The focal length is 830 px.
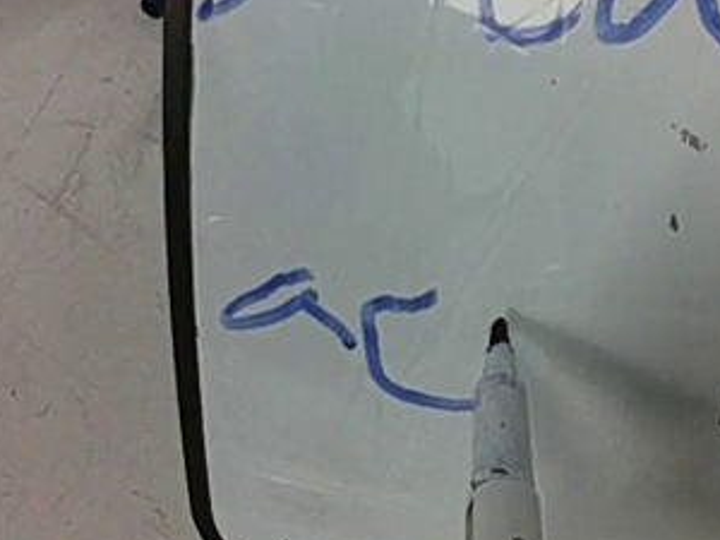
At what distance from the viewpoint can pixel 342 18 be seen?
12.6 centimetres

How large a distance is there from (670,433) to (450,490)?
0.149 ft

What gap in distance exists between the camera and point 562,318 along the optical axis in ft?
0.435

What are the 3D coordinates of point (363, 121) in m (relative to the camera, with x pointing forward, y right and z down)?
(0.132, 0.000, -0.024)

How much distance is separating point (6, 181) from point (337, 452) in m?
0.204

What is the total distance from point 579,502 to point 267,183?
0.082 m

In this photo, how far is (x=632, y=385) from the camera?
13.3 cm

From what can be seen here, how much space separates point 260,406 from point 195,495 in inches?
1.46

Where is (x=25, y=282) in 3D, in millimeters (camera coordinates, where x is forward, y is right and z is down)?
(278, -119, 5)

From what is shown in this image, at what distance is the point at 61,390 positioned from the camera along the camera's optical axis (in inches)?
10.03

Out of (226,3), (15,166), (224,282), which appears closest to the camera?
(226,3)

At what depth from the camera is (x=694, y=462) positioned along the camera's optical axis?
0.440ft

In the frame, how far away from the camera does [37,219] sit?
0.291 meters

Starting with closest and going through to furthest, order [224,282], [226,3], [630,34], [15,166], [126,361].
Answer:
[630,34], [226,3], [224,282], [126,361], [15,166]

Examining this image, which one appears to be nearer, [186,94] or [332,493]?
[186,94]

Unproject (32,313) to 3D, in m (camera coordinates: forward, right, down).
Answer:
(0.271, -0.113, 0.015)

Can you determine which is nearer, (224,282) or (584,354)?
(584,354)

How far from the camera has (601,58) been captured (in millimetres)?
113

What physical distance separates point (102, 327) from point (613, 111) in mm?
196

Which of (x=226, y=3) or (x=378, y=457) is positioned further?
(x=378, y=457)

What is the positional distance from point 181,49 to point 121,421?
0.142 metres

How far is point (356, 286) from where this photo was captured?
0.146 m

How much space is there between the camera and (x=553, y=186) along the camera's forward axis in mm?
124
